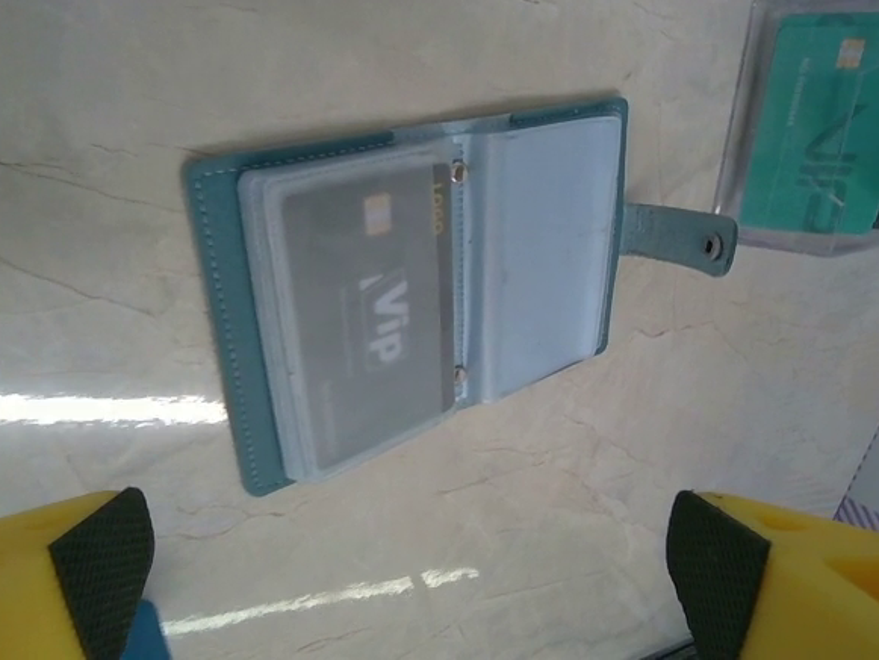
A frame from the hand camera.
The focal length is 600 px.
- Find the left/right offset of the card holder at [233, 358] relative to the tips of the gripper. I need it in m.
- left by 0.047 meters
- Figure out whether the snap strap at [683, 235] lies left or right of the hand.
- right
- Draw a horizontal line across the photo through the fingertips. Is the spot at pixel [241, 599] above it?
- nope
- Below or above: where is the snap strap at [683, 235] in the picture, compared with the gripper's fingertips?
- above
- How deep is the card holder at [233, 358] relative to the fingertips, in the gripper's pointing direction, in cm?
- 7.0 centimeters
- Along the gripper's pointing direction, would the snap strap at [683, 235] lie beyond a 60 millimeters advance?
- yep
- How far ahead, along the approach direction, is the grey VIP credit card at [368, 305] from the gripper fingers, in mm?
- 86 millimeters
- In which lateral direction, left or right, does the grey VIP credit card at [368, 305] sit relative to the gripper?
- left
